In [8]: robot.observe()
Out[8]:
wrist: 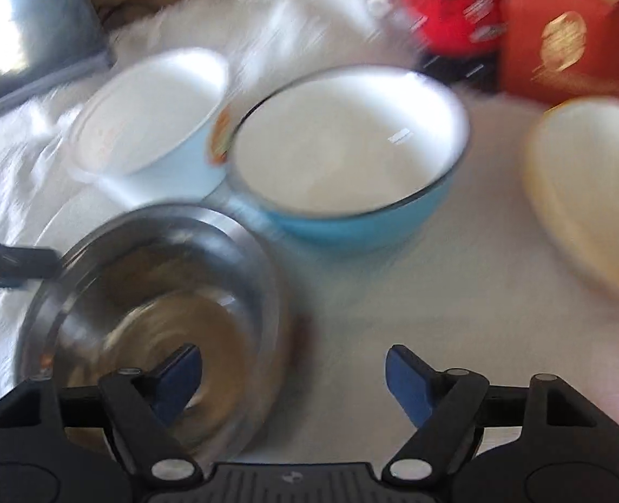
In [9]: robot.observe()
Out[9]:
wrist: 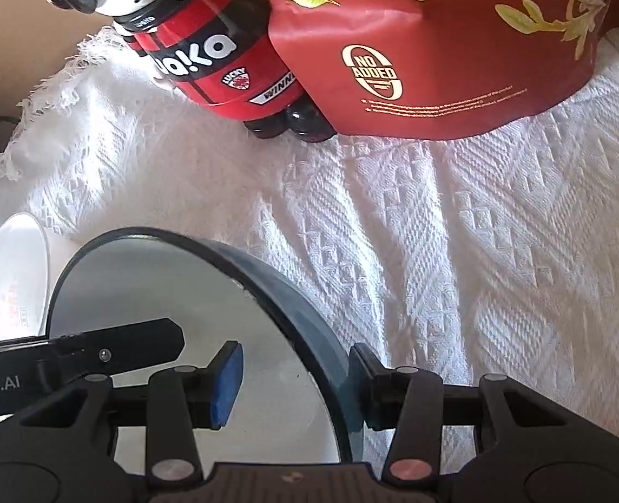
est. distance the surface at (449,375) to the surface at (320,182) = 0.15 meters
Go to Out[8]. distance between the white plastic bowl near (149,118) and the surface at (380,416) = 0.28 meters
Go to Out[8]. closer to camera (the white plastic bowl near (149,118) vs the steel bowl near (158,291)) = the steel bowl
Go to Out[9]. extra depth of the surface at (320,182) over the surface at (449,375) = 0.07 meters
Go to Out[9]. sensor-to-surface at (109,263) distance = 0.13 meters
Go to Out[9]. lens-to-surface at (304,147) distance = 0.29 meters
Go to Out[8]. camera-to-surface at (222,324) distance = 0.20 meters
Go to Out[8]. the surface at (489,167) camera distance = 0.27 meters
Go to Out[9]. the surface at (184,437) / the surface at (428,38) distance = 0.17 meters
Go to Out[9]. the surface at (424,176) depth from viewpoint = 0.24 meters
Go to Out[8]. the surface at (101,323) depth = 0.21 meters
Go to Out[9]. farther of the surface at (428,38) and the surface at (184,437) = the surface at (428,38)
